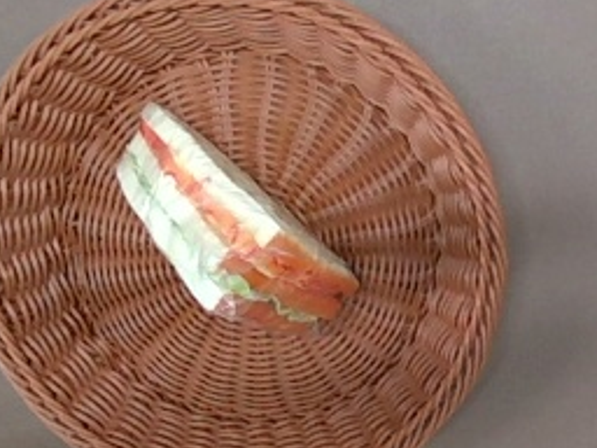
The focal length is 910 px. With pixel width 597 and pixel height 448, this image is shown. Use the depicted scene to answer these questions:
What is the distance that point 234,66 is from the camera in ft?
1.724

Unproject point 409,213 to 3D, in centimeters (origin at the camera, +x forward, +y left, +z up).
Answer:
(52.4, -6.5, 0.6)

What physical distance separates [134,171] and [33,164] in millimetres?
59

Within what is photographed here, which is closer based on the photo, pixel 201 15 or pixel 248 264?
pixel 248 264

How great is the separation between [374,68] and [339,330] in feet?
0.511

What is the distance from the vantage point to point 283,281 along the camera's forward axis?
1.451ft

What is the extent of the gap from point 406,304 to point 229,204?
14.3 cm

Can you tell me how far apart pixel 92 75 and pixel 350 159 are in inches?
5.64

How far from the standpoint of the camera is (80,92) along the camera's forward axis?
524mm

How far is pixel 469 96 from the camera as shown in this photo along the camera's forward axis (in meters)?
0.519

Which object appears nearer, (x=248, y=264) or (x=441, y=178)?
(x=248, y=264)

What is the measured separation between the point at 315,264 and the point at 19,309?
18.9cm

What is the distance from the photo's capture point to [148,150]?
1.676ft

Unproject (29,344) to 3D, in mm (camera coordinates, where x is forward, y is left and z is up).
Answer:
(540, 149, -69)

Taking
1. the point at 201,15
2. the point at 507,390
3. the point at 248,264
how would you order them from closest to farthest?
the point at 248,264 < the point at 201,15 < the point at 507,390

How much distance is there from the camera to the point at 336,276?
47.1cm

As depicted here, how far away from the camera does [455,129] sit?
0.470m

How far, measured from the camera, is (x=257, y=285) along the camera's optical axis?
433 millimetres

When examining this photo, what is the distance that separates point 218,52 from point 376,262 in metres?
0.145

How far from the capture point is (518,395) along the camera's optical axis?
54.7cm

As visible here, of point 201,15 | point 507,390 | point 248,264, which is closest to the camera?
point 248,264

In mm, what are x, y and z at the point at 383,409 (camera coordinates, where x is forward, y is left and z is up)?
(529, -50, -110)
